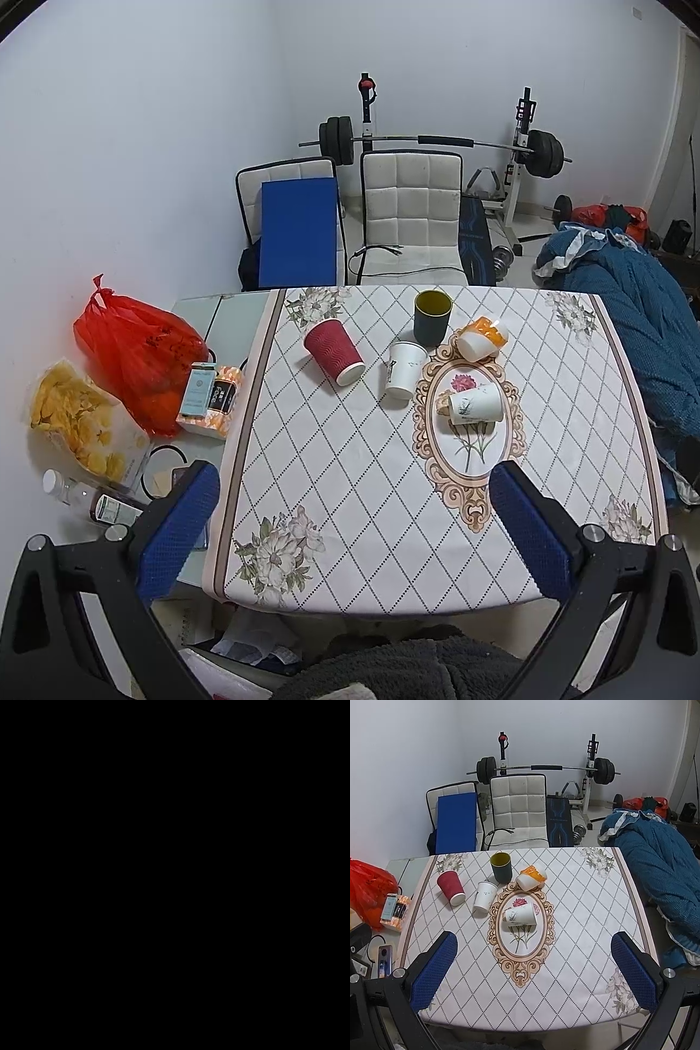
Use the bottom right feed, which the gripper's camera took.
Prompt: Check which of the red ribbed paper cup @ (451, 887) and the spot at (563, 792) is farther from the camera.
Response: the spot at (563, 792)

Prompt: I'm trying to figure out if the white paper cup @ (484, 896) or the blue quilt @ (672, 885) is closer to the camera. Which?
Response: the white paper cup

Prompt: How distant is the blue quilt @ (672, 885) from the white paper cup @ (484, 896)? No need to be exact.
Response: roughly 127 cm

Prompt: What's the range from the camera to the table @ (566, 946)? No need to be exact.
Response: roughly 54 cm

